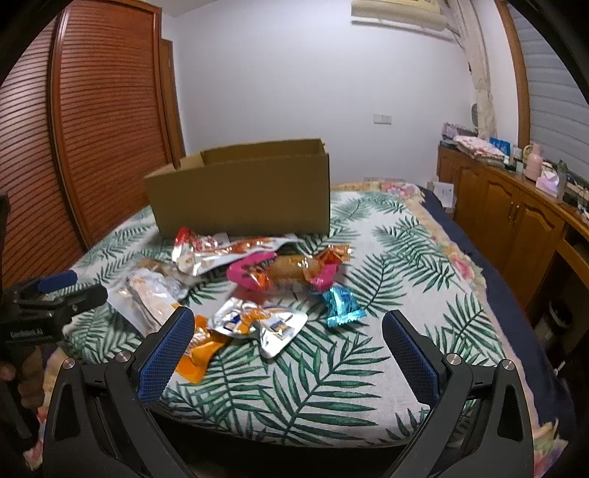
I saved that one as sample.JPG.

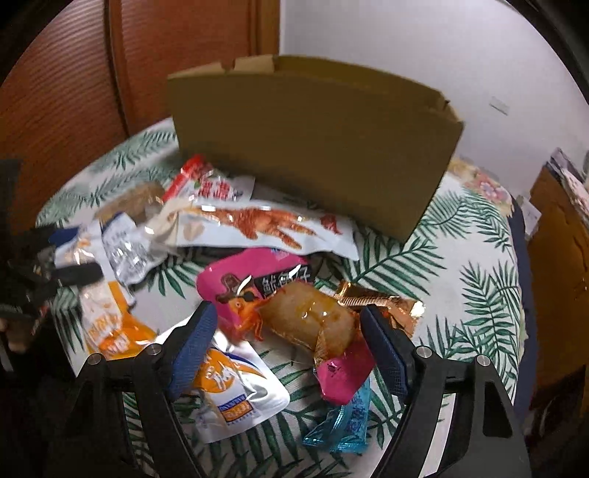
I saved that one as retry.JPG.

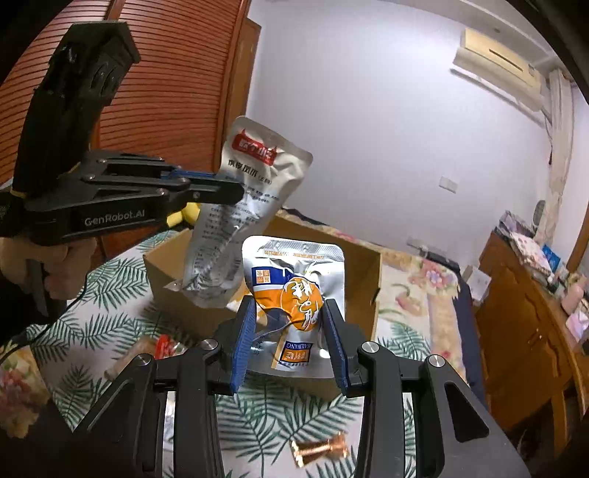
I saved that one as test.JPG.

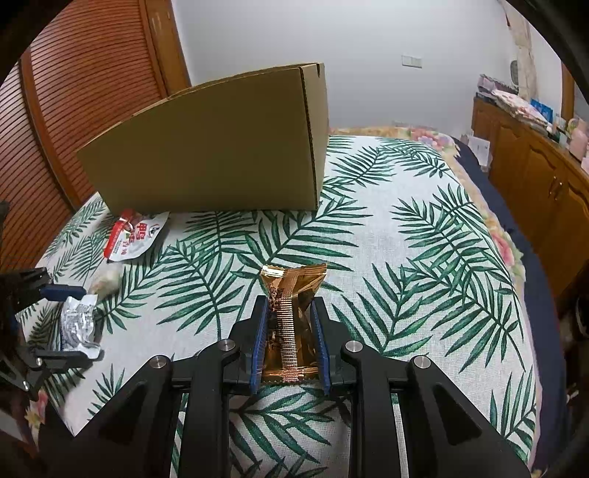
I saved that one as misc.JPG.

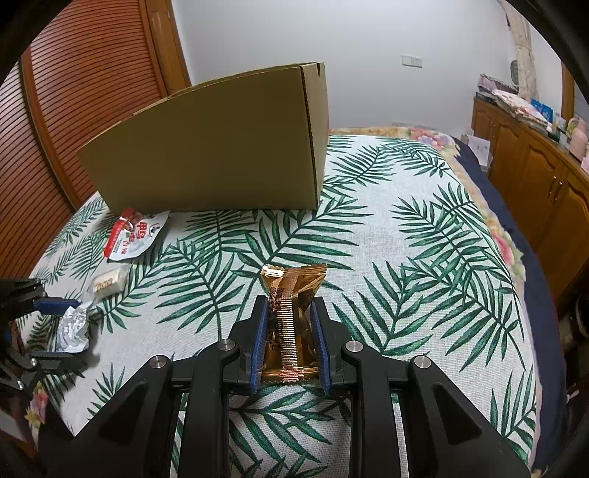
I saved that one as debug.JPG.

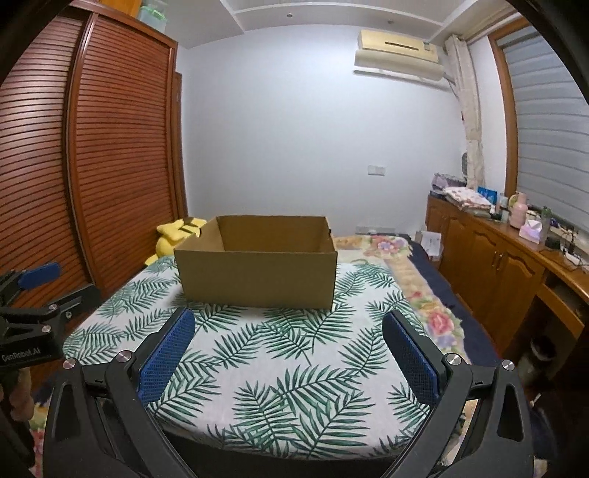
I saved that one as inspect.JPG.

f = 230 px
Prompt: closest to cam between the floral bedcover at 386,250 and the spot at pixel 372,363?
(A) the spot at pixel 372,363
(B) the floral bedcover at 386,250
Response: (A) the spot at pixel 372,363

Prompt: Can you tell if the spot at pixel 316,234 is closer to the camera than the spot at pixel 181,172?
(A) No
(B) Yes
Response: (B) Yes

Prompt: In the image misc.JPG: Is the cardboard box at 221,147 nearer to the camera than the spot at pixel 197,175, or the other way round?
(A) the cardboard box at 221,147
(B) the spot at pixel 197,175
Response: (A) the cardboard box at 221,147

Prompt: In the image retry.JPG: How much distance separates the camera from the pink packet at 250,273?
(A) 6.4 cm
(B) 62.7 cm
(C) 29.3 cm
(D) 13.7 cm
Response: (D) 13.7 cm

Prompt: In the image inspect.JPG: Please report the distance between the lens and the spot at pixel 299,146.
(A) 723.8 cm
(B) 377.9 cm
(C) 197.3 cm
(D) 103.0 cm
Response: (C) 197.3 cm

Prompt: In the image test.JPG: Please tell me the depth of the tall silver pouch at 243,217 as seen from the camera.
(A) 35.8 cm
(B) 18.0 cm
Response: (B) 18.0 cm

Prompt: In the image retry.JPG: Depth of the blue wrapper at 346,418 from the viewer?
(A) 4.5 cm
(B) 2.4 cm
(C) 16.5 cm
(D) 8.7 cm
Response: (D) 8.7 cm

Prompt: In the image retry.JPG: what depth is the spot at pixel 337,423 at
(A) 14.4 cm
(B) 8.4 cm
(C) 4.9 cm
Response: (B) 8.4 cm

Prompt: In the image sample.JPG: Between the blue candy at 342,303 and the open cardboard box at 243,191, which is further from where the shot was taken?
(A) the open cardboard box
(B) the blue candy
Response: (A) the open cardboard box

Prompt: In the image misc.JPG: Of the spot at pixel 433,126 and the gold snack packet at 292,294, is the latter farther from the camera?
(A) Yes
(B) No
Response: (B) No

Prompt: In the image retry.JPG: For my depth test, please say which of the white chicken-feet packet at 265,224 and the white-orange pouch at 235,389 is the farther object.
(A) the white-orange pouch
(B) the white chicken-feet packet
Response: (B) the white chicken-feet packet

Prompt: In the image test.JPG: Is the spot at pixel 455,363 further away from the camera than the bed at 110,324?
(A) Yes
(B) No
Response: (A) Yes

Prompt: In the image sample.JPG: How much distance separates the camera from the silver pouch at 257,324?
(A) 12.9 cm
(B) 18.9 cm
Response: (B) 18.9 cm

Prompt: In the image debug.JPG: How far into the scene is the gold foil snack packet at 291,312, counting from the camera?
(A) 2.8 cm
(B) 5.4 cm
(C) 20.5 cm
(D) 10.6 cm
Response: (D) 10.6 cm

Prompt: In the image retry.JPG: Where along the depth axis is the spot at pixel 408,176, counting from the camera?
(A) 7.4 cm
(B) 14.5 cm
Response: (B) 14.5 cm

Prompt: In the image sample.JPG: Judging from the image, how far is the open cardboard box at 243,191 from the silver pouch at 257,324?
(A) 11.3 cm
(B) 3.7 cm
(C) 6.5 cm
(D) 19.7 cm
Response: (D) 19.7 cm

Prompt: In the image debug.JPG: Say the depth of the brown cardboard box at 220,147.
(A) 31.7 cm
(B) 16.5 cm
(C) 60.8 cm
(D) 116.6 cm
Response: (B) 16.5 cm

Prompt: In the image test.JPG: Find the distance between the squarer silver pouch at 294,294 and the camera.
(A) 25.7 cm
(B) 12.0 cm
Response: (B) 12.0 cm

